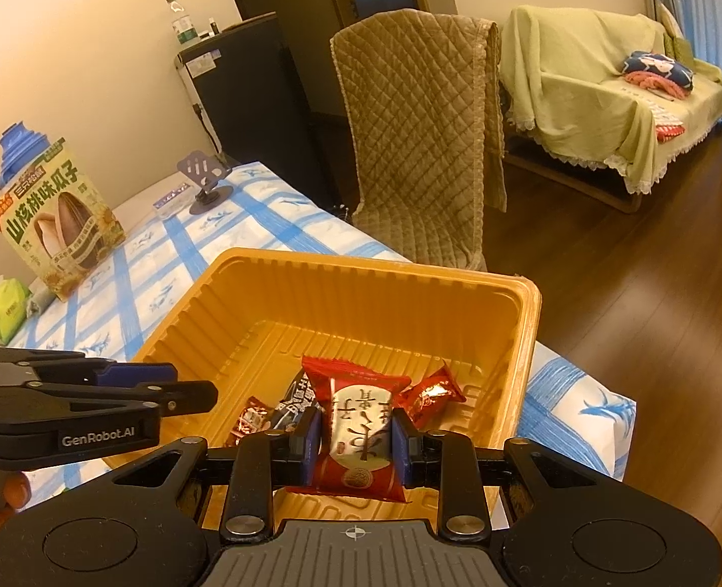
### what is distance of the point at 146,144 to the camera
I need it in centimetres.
From the lens, the point at 146,144 is about 108.3 centimetres away.

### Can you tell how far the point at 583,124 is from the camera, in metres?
The point at 583,124 appears at a camera distance of 1.356 metres.

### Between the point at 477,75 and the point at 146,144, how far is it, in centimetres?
The point at 477,75 lies at a distance from the point at 146,144 of about 108.0 centimetres.

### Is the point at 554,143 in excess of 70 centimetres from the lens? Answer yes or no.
Yes.

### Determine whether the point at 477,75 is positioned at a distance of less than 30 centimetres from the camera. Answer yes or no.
No.

